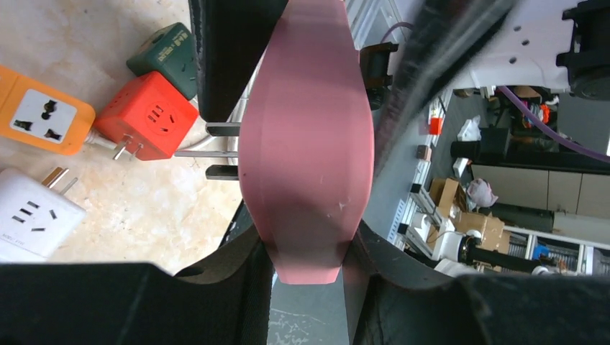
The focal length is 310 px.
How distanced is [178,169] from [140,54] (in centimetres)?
13.5

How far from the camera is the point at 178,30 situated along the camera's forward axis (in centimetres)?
29.6

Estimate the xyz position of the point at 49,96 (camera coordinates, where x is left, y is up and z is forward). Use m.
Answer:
(0.210, 0.061, 0.248)

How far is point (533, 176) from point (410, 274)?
4.263m

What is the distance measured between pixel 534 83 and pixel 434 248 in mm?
774

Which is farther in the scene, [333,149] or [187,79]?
[187,79]

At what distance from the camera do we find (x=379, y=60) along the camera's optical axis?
43.3 cm

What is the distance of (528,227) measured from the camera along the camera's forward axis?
3.480 metres

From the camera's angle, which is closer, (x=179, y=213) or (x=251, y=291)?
(x=251, y=291)

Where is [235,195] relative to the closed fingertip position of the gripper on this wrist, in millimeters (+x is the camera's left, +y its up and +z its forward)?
(105, -13, 289)

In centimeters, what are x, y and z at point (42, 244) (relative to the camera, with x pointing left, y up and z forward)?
(20.4, -5.5, 23.5)

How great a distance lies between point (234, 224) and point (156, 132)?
20.6cm

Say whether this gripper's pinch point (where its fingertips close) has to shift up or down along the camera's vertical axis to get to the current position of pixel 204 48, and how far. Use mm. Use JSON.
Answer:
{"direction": "up", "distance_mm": 59}

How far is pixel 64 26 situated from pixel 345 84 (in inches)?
12.60

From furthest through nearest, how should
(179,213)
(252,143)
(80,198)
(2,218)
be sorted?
(179,213)
(80,198)
(2,218)
(252,143)

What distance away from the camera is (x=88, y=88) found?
0.292 meters

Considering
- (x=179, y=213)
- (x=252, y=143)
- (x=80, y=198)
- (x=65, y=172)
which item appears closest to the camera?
(x=252, y=143)

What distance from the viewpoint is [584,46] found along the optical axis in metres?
0.295

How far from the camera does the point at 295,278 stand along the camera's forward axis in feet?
0.404

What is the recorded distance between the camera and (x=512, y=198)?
3.673m

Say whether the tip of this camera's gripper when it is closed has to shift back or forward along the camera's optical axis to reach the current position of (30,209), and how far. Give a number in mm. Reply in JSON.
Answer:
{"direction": "forward", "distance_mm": 78}

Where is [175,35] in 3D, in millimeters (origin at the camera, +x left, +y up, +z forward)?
(128, 130, 293)

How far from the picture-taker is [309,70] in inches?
3.16

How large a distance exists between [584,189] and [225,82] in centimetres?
431.8

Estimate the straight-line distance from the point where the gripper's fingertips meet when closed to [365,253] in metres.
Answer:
0.061

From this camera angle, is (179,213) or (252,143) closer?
(252,143)

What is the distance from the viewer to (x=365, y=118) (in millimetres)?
72
